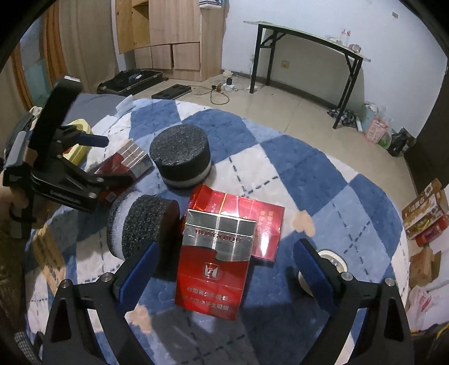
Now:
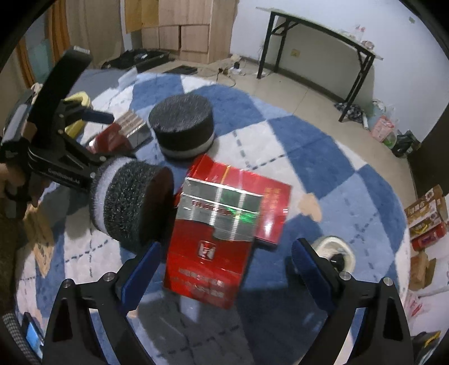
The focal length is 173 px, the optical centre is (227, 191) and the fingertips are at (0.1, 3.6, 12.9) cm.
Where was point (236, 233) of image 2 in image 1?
[236, 254]
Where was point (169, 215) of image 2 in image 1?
[176, 242]
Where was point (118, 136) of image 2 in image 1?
[121, 166]
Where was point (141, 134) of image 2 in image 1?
[143, 164]
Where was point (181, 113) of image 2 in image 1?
[179, 146]
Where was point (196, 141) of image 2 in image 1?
[194, 171]
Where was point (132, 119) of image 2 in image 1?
[134, 150]
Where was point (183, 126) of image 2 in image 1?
[182, 159]
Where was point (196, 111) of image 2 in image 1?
[193, 144]
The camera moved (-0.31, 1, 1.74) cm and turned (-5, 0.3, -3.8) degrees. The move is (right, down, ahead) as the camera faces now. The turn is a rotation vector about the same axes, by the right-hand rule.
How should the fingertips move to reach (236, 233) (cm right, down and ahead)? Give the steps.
Same point in image 1: (236, 254)
Lens distortion: small
Without the rotation = (236, 254) rotated by (5, -0.3, 3.8) degrees = (231, 238)
Parallax in x = 231 - 236 = -5 px, too small to triangulate
Estimated depth ≈ 11.0 cm
Right of the camera = (x - centre x) * depth / focal length = (236 - 227) * 11.0 / 173 = 0.6 cm
Down from the camera = (y - centre y) * depth / focal length = (233 - 191) * 11.0 / 173 = 2.7 cm
From the fingertips = (right, down, depth) - fingertips = (0.6, 2.7, 11.0) - (0.1, 3.6, 12.9) = (0.5, -0.9, -1.9) cm
Is that point where the fingertips would close? maybe
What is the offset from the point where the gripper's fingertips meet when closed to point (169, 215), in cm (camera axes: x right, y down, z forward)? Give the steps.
Same point in image 1: (176, 242)
Lens distortion: small
Without the rotation = (176, 242) rotated by (5, -0.3, 3.8) degrees = (173, 223)
Parallax in y = 223 - 215 = 8 px, too small to triangulate
Estimated depth ≈ 14.5 cm
Right of the camera ≈ -5.1 cm
Down from the camera ≈ 2.1 cm
From the fingertips = (right, down, depth) - fingertips = (-5.1, 2.1, 14.5) - (0.1, 3.6, 12.9) = (-5.2, -1.5, 1.6) cm
Is that point where the fingertips would close? no
